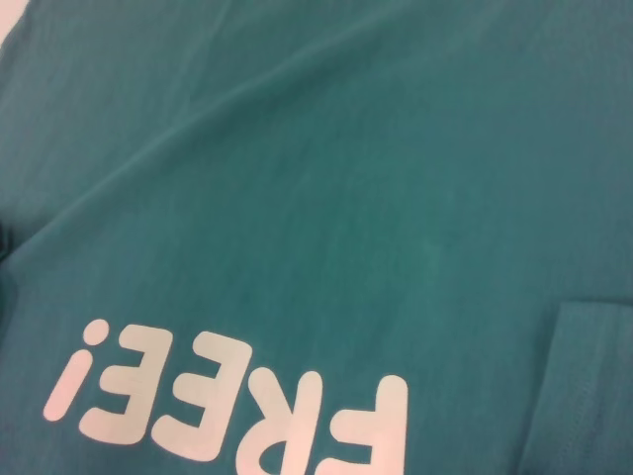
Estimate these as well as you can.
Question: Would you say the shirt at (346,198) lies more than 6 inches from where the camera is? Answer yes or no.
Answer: yes

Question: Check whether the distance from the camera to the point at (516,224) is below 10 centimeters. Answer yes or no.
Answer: no

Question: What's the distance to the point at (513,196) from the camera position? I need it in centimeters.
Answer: I'd say 26.8 centimeters.

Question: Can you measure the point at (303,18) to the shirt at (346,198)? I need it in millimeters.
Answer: roughly 131 millimeters

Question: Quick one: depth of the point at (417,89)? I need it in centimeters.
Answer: Maybe 31.0 centimeters.

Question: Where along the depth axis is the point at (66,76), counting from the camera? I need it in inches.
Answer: The camera is 15.9 inches from the point at (66,76).

